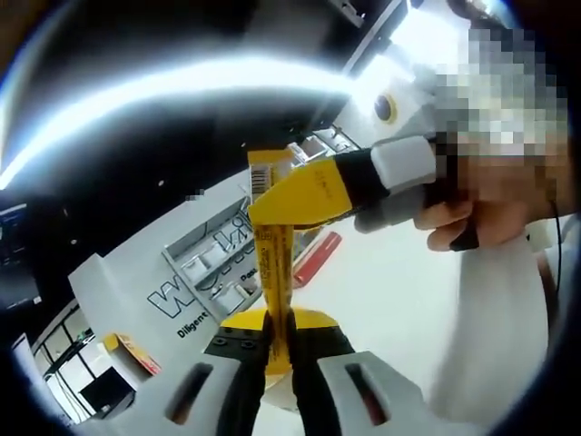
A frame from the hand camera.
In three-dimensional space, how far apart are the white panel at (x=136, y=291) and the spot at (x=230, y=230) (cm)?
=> 179.7 cm.
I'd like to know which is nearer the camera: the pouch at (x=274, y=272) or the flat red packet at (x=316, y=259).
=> The pouch.
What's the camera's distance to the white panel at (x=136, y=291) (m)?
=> 1.841 m.
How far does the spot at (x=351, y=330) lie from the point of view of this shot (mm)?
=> 207 mm.
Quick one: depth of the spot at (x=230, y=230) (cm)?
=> 306.8 cm.
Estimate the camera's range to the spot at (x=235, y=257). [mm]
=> 2839 mm.
